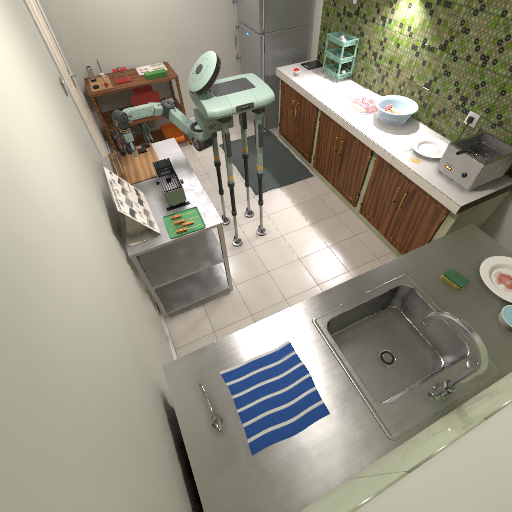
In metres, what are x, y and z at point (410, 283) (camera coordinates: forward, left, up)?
(1.394, -0.713, -0.127)

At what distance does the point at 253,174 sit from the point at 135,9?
1.956 m

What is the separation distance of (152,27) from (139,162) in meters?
1.947

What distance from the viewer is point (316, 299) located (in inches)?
53.51

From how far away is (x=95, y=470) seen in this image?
50.4 centimetres

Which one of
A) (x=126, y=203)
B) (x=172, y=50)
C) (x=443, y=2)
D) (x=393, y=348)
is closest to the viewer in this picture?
(x=393, y=348)

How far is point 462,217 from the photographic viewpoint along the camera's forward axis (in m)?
1.997

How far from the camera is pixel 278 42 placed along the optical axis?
3.167m

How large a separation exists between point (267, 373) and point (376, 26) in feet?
9.436

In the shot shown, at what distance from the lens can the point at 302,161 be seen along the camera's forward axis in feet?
11.503

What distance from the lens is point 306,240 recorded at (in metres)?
2.768

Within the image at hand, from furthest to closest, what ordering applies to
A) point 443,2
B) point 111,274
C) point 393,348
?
point 443,2
point 393,348
point 111,274

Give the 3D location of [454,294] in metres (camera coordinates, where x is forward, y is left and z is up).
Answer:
(1.355, -0.891, -0.173)

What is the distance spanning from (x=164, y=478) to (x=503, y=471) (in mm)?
839

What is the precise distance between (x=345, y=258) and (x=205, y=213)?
53.45 inches

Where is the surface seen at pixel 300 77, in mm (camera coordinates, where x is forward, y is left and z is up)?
(3039, -448, 1797)

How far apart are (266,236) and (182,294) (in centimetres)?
94.0

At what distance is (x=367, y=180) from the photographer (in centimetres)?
261.2

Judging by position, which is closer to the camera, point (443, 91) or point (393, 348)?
point (393, 348)

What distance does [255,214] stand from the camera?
2.993m

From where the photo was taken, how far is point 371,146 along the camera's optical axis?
2.353 m

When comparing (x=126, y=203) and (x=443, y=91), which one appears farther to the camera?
(x=443, y=91)
